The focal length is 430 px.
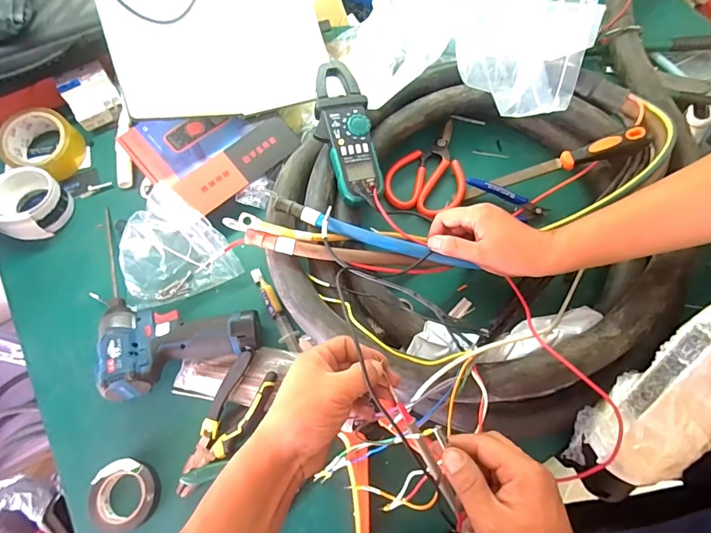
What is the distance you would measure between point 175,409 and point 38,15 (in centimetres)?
58.1

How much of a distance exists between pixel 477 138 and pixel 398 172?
144mm

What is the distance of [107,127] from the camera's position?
705mm

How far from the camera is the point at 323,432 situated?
0.330 metres

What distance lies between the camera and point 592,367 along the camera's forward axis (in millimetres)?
443

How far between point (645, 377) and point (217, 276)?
0.502 m

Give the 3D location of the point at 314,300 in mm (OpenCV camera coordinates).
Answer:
(-46, 38, 487)

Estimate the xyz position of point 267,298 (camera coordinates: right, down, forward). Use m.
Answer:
(-0.115, 0.043, 0.566)

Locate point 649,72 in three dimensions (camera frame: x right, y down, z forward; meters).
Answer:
(0.439, -0.290, 0.642)

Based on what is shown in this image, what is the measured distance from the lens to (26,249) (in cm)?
62.1

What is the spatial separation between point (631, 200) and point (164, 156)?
0.582 m

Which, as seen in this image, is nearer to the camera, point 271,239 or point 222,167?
point 271,239

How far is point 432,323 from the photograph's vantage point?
0.503 m

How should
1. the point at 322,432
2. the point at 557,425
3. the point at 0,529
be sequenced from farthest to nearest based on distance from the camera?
the point at 0,529 > the point at 557,425 > the point at 322,432

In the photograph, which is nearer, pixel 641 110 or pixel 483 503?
pixel 483 503

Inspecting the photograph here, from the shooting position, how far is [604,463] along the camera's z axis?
42.7 centimetres

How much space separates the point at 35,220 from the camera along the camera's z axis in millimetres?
603

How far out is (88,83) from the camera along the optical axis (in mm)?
670

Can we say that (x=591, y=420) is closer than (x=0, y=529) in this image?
Yes

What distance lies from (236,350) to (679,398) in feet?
1.469

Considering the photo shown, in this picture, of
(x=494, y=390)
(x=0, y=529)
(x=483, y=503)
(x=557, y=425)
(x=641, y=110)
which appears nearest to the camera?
(x=483, y=503)

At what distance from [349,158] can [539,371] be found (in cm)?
33.7

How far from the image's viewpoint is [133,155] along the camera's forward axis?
630 millimetres
